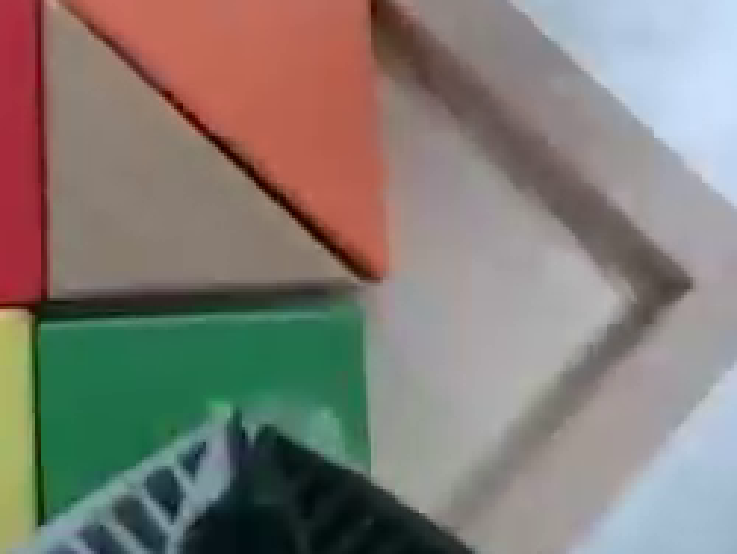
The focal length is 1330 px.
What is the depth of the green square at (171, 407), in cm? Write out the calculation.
Real size: about 3.5 cm
Opposite edges: (37, 414), (367, 398)
Size in pixels = sqrt((367 - 37)^2 + (414 - 398)^2) = 330 px
Distance from the camera = focal length * real size / size in pixels = 1330 * 3.5 / 330 = 14.1 cm
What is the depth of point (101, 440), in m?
0.141
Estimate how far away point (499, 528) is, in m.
0.146
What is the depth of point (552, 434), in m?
0.148
